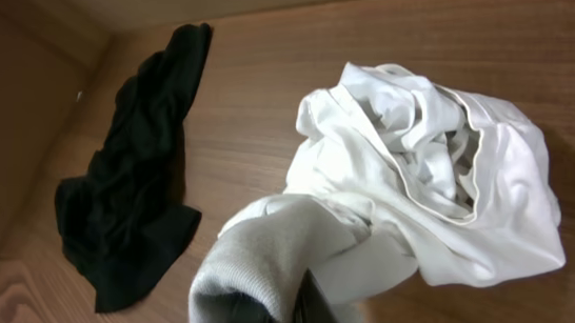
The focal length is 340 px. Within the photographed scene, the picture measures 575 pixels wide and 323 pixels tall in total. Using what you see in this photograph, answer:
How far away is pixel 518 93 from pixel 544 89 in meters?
0.019

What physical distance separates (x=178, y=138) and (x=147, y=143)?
0.163 feet

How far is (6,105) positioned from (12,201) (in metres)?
0.213

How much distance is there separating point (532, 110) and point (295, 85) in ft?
0.863

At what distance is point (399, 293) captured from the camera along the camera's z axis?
29.4cm

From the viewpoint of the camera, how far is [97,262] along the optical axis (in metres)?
0.468

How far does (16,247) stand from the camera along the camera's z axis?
0.712 meters

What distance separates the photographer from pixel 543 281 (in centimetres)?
24.6

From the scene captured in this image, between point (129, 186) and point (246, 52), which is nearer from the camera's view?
point (129, 186)

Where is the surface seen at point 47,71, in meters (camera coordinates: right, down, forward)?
(-0.547, -0.207, 0.770)

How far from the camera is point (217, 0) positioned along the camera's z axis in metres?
0.560

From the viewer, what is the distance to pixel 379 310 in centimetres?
29.7

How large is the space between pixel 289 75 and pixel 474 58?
22.5 cm

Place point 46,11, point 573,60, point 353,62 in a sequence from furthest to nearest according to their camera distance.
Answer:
point 46,11
point 353,62
point 573,60

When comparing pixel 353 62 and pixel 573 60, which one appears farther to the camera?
pixel 353 62

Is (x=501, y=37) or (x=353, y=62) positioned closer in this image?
(x=501, y=37)

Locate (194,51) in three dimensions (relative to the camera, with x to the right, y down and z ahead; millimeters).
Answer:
(-163, -194, 593)

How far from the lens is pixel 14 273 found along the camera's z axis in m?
0.677

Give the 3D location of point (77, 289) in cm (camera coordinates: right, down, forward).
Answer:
(-33.5, 20.5, 54.4)

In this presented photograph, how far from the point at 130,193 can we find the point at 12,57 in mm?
515

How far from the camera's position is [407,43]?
381 millimetres

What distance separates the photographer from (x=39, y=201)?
73.2 cm

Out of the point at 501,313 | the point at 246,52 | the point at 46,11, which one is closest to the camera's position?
the point at 501,313
